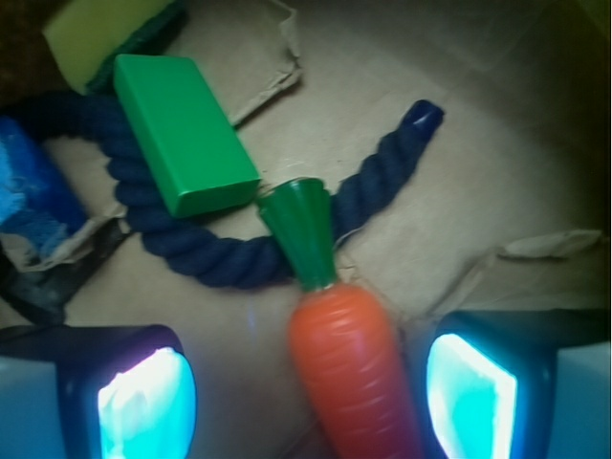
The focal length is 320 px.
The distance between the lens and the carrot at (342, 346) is 8.1 centimetres.
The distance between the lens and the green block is 9.5 centimetres.
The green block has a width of 3.1 centimetres.
